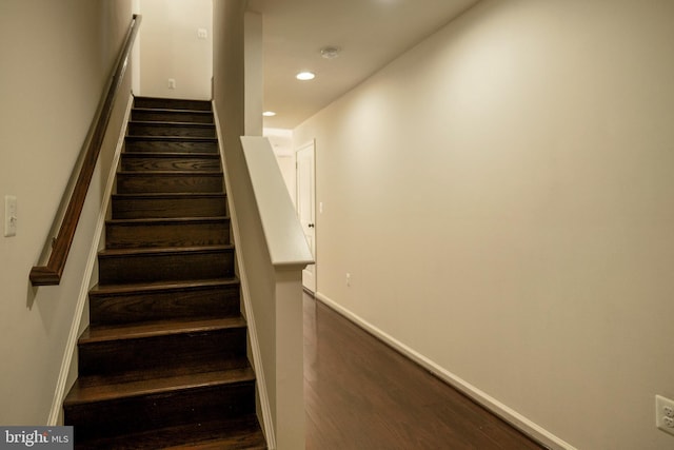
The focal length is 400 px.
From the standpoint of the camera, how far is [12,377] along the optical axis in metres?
1.23

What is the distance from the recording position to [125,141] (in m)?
3.40

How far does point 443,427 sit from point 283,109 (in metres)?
3.82

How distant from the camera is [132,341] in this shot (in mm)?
1938

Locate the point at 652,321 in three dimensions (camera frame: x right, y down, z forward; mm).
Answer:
(1207, 371, 1520)

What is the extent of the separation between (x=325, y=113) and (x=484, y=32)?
8.70ft

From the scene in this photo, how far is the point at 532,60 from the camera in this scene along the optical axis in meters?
2.01

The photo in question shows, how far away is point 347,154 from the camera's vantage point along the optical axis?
4277 mm

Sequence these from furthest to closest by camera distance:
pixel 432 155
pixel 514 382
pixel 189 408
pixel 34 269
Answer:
pixel 432 155 > pixel 514 382 > pixel 189 408 > pixel 34 269

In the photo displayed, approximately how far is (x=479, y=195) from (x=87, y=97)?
227 cm

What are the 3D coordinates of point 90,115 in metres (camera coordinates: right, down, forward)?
(-1.34, -0.60, 2.16)

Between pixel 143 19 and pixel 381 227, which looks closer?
pixel 381 227

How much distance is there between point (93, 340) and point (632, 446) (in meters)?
2.38

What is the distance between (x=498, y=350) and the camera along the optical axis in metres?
2.27

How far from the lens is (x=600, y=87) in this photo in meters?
1.69

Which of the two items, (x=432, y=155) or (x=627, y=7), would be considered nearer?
(x=627, y=7)

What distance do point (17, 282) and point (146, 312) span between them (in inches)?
37.9

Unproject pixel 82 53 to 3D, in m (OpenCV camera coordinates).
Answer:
(-1.31, -0.88, 2.04)

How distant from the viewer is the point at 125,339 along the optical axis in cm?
192

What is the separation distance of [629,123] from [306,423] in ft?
6.91

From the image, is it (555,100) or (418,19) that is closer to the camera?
(555,100)

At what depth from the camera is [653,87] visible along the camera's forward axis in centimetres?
150

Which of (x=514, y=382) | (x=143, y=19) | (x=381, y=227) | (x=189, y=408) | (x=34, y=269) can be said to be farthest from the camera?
(x=143, y=19)
